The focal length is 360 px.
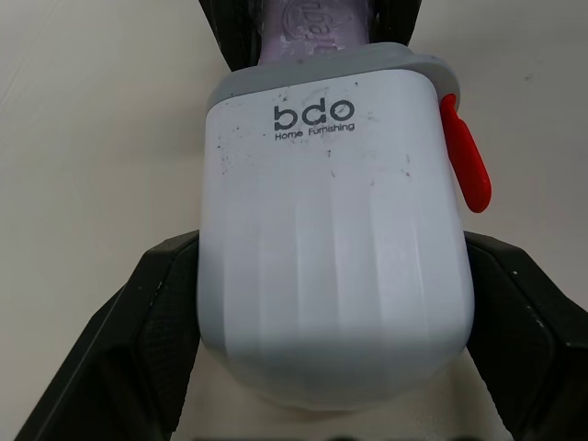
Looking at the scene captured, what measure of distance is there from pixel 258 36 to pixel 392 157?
0.248 feet

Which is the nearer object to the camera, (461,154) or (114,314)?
(114,314)

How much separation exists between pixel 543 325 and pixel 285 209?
50 mm

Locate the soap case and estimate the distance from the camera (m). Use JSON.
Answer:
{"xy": [335, 258], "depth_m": 0.069}

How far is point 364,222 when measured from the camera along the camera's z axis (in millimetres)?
71

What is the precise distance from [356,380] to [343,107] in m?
0.058

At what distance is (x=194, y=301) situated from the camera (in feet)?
0.266

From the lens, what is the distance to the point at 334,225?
71 millimetres

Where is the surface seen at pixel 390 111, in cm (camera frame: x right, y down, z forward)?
(2.2, -2.5, 8.0)

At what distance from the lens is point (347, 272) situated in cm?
6.8

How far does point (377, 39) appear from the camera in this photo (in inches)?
4.66

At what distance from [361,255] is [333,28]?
0.257 ft

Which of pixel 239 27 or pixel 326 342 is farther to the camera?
pixel 239 27

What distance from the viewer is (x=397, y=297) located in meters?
0.066

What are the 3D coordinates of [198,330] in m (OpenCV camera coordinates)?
(-0.022, 0.025, 0.083)

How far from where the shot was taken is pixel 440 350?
0.218 ft

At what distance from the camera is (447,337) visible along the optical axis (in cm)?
6.7

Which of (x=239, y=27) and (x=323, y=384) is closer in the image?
(x=323, y=384)
